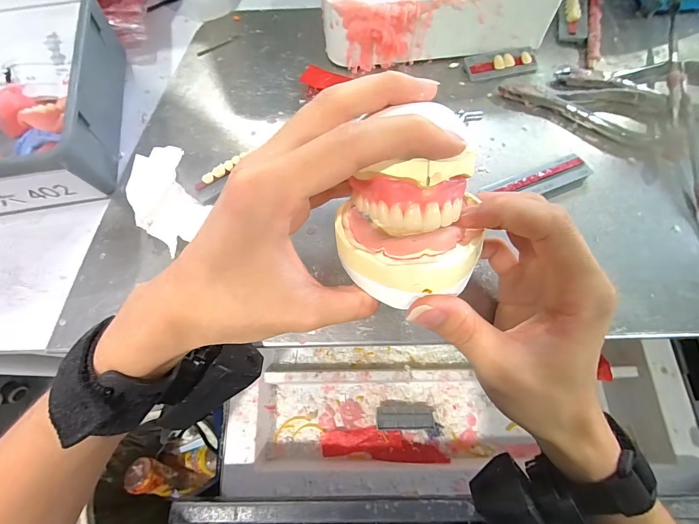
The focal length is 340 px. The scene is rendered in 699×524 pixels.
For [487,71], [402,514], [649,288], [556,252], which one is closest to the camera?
[556,252]

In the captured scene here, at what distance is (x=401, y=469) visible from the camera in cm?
32.0

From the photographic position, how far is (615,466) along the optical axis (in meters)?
0.17

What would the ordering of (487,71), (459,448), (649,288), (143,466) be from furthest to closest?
(143,466), (459,448), (487,71), (649,288)

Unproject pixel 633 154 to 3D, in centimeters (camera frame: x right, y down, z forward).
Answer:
(22.0, -8.3, 26.5)

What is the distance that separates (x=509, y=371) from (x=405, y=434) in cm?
23.8

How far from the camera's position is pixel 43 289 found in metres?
0.25

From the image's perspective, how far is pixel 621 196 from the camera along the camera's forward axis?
25.5 centimetres

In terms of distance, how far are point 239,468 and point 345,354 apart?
14.8cm

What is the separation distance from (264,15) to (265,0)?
0.96 inches

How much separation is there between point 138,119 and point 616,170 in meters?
0.39

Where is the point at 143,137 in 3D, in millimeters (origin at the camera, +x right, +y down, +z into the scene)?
(-171, -104, 285)

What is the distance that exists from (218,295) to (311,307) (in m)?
0.04

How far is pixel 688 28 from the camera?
0.31 m

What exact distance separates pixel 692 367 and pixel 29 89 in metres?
0.68

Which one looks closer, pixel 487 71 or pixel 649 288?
pixel 649 288

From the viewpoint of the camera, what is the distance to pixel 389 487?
1.031ft

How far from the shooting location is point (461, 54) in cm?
30.1

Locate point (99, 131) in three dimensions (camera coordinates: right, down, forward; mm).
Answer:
(-184, -96, 252)

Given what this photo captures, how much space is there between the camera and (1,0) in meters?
0.26

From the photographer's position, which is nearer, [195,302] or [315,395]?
[195,302]

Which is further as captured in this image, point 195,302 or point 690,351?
point 690,351

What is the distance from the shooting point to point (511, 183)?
0.25 metres
